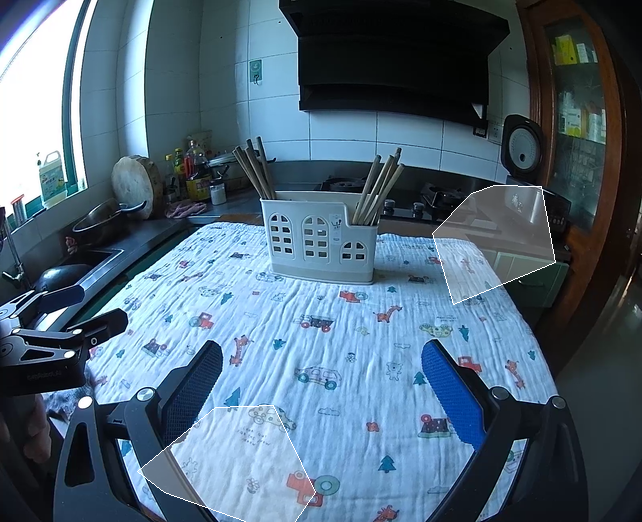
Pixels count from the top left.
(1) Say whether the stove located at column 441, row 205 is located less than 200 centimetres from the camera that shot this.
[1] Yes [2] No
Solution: 1
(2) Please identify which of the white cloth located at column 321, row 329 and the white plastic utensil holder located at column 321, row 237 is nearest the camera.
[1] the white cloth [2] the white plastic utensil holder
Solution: 1
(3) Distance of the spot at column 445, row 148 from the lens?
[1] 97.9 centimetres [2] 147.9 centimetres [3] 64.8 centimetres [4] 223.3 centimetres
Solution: 1
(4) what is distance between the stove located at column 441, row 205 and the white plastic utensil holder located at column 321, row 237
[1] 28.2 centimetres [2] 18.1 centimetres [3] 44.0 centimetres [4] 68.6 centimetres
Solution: 4
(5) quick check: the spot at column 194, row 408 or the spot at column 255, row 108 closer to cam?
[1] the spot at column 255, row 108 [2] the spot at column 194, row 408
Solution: 2
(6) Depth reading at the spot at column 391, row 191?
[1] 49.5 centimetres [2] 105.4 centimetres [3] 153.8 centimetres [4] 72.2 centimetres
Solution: 2
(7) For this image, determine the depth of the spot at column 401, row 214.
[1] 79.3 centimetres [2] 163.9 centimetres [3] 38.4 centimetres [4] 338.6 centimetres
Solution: 1
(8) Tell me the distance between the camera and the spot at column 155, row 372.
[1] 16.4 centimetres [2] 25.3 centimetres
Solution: 2
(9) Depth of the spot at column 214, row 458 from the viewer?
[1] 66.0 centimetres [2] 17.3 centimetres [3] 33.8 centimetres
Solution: 2
